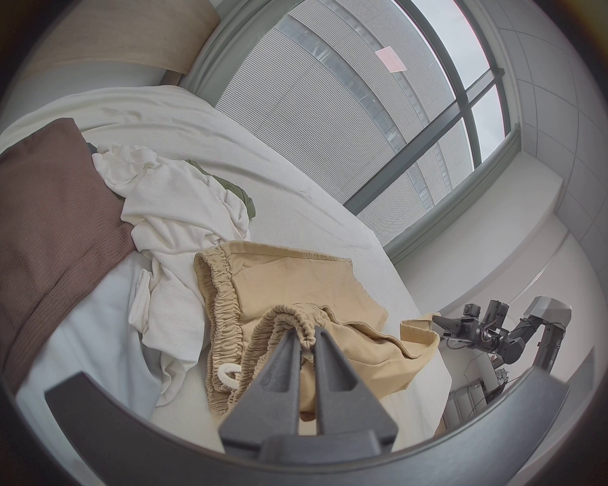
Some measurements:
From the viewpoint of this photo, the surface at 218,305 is 122 millimeters away.
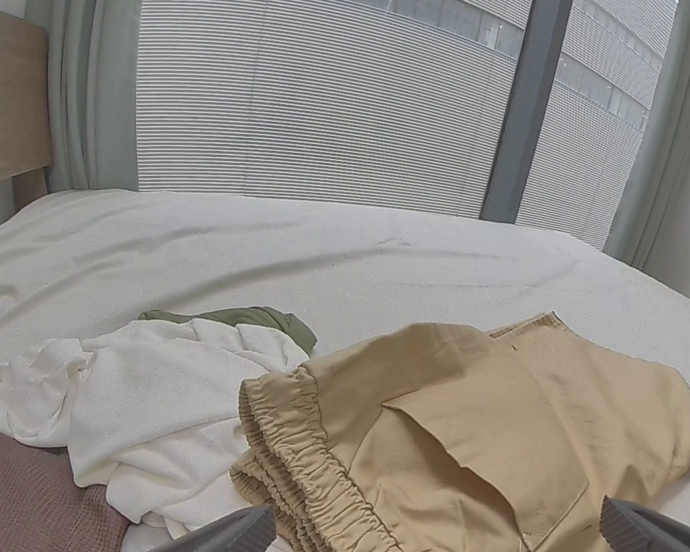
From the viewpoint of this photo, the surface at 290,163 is 1164 millimeters away.
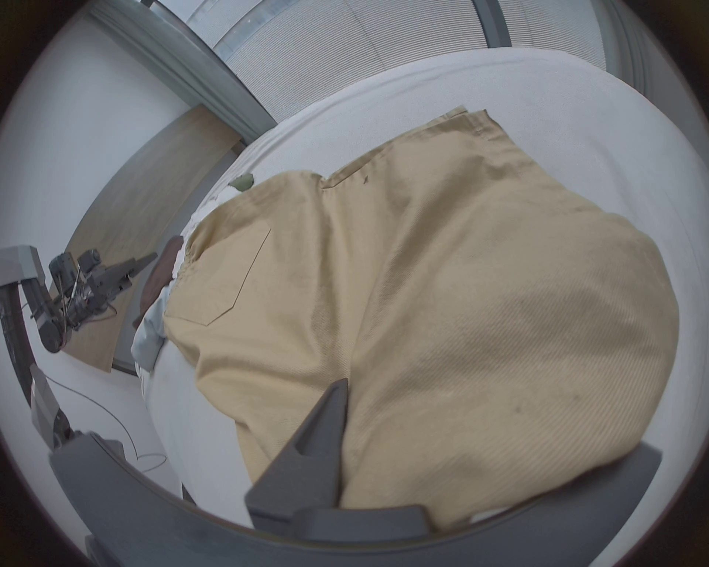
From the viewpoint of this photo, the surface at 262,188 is 186 millimeters away.
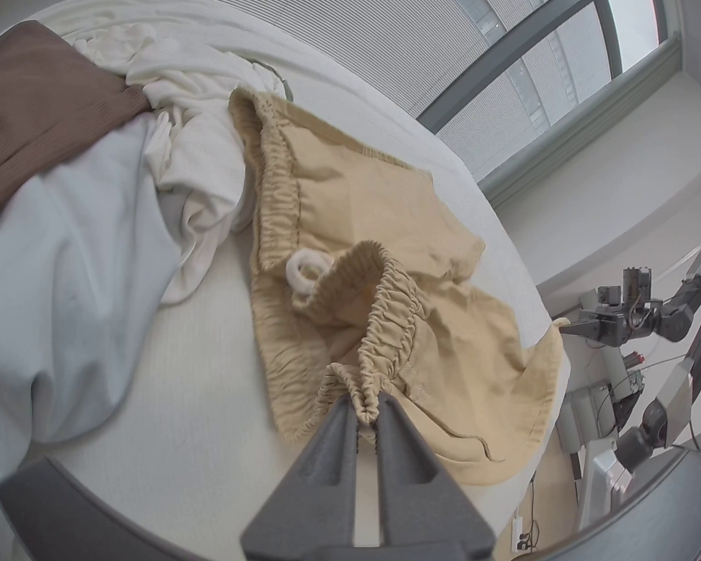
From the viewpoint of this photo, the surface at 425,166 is 561 millimeters away.
